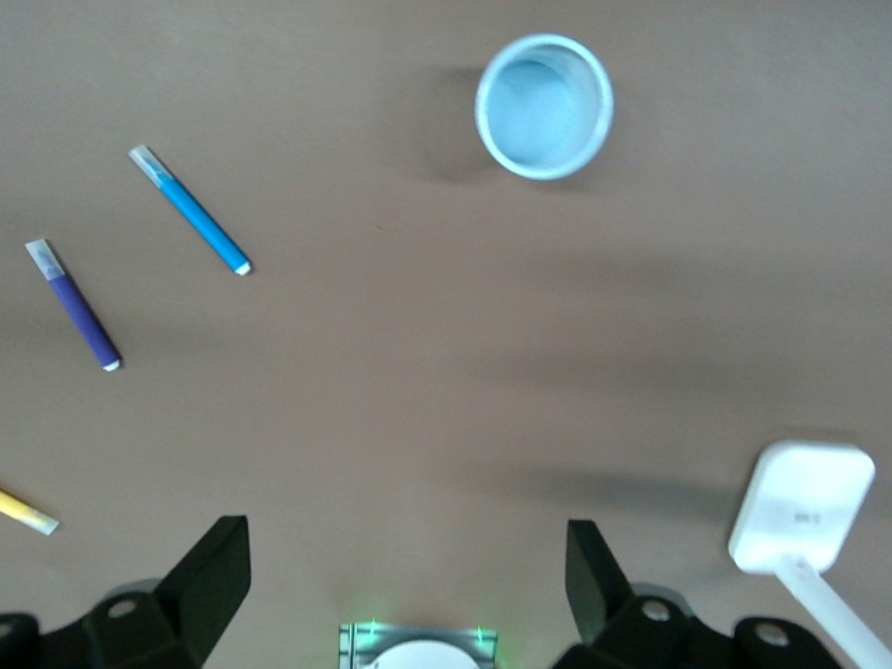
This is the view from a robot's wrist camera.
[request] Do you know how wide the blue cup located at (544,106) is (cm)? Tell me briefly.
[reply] roughly 9.5 centimetres
